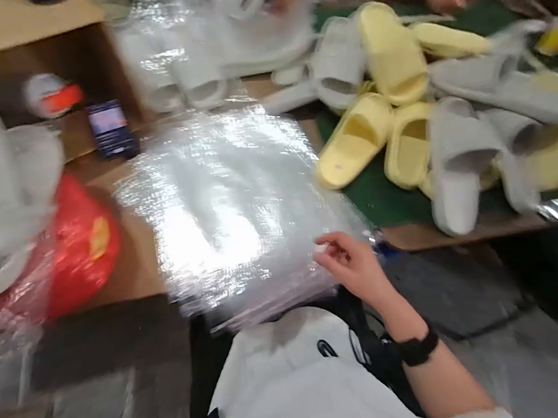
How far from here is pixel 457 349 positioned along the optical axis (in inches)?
43.37

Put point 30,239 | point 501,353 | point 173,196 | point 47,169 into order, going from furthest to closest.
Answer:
point 501,353 → point 173,196 → point 47,169 → point 30,239

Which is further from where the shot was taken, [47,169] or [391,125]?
[391,125]

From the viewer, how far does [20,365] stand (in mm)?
991

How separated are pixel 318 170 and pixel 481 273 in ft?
3.69

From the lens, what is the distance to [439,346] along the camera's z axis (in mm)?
392

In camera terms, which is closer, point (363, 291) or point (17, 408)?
point (363, 291)

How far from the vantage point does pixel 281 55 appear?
756mm

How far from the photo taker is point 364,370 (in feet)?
1.30

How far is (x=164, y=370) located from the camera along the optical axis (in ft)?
3.42

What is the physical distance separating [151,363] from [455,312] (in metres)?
1.35

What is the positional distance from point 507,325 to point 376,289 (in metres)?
1.28

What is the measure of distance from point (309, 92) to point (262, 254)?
1.327 feet

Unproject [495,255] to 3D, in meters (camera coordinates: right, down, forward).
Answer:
(0.778, 0.167, 0.957)

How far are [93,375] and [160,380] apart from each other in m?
0.25

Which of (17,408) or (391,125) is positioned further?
(17,408)

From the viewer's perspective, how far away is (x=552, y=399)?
113.9 centimetres

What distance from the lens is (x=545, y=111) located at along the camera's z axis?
0.55 metres

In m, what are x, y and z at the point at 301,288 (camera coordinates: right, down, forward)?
(0.041, 0.143, 0.484)

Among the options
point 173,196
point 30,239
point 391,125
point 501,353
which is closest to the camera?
point 30,239

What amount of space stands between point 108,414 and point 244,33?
137.3cm

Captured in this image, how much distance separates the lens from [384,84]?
629mm

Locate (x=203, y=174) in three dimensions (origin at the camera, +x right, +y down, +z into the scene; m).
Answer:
(-0.163, -0.075, 0.577)
